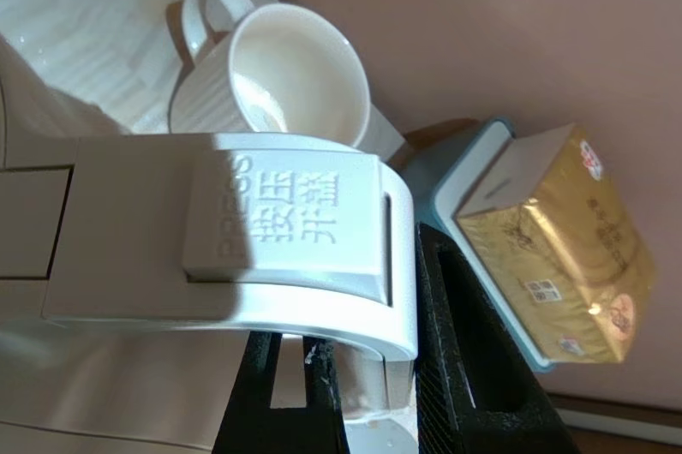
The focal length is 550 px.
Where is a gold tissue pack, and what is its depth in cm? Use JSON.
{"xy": [557, 244], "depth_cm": 32.8}
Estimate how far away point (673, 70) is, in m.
0.32
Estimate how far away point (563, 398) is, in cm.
79.3
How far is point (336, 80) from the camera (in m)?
0.33
